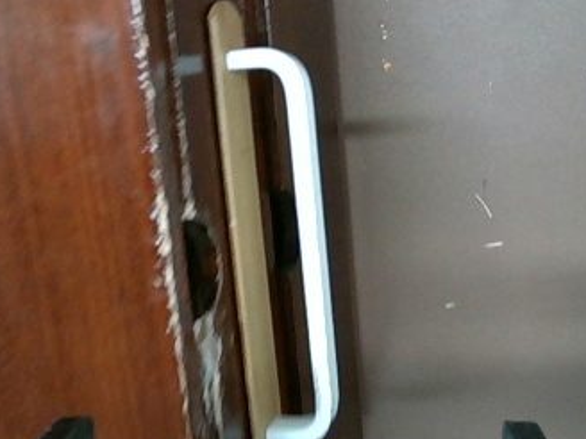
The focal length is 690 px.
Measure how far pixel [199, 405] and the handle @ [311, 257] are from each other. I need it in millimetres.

Close to 70 mm.

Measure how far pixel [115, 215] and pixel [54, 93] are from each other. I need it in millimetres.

Close to 47 mm.

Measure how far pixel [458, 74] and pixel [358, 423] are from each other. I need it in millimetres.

Close to 229 mm.

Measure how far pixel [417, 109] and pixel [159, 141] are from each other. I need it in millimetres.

Close to 215 mm.

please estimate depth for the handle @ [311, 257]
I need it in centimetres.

Roughly 27.9 cm.

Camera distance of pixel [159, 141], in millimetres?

It's roughly 235 mm from the lens.

